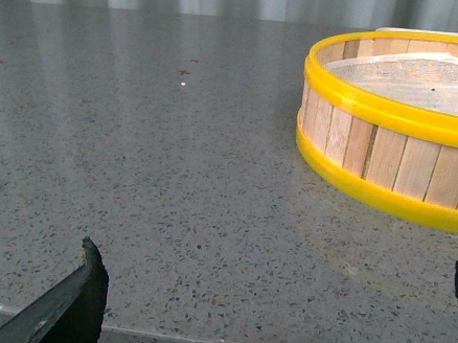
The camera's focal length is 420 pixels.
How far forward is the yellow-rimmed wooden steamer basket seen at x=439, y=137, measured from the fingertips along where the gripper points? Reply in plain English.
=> The forward offset of the yellow-rimmed wooden steamer basket seen at x=439, y=137 from the gripper's fingertips along the approach axis is 121 mm.
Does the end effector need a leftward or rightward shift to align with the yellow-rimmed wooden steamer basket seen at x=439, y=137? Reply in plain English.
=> Aligning the TCP with the yellow-rimmed wooden steamer basket seen at x=439, y=137 requires a shift to the right.
